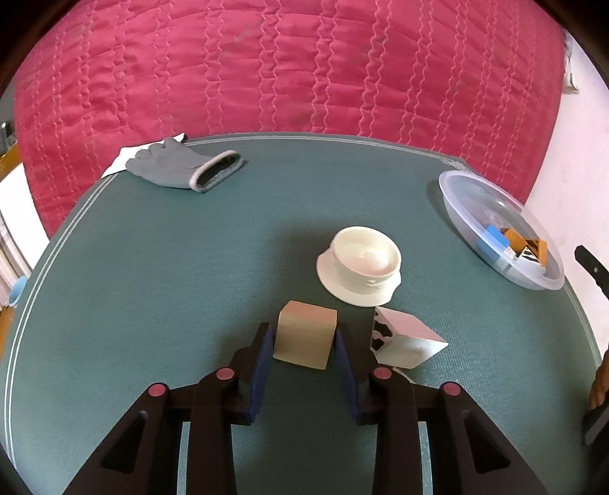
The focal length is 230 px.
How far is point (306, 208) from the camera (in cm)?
22.2
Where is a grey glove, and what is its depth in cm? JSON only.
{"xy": [183, 168], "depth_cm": 23.7}
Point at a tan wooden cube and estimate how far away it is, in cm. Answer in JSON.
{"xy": [305, 339], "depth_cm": 11.5}
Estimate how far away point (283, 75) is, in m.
0.312
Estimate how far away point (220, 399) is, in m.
0.063
